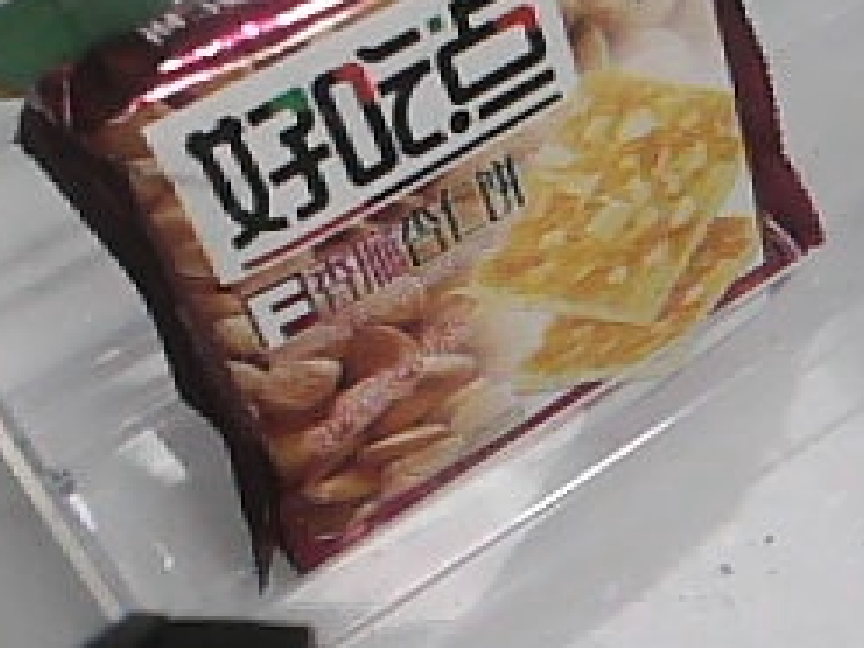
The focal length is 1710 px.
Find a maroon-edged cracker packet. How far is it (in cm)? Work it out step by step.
Pixel: (435, 180)
Opposite edges: (159, 332), (741, 10)
Size in pixels = sqrt((741 - 159)**2 + (332 - 10)**2) = 665 px
Real size ~ 13.5 cm
Depth = focal length * real size / size in pixels = 1710 * 13.5 / 665 = 34.7 cm
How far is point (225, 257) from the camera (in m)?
0.310
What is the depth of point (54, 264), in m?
0.432
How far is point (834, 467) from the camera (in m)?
0.396
